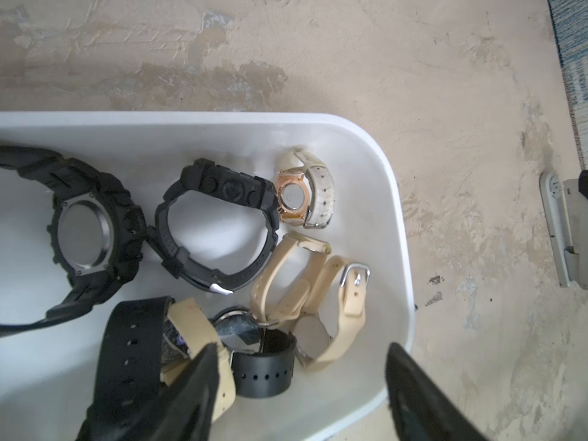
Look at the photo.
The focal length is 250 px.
> Which is farther away in this picture, the spot at (x=563, y=34) or the spot at (x=219, y=419)?
the spot at (x=563, y=34)
> Tell me the distance from the viewpoint to the spot at (x=294, y=86).
201 mm
> Guess how far the spot at (x=512, y=310) is from the lens.
290 mm
> From this vantage point, how far off is the spot at (x=49, y=173)?
114 mm
> Give me the depth of the spot at (x=551, y=243).
325 mm
> what is distance between the spot at (x=219, y=419) and the spot at (x=563, y=34)
645 mm
> What's the camera depth reading for the spot at (x=368, y=372)?
156 mm
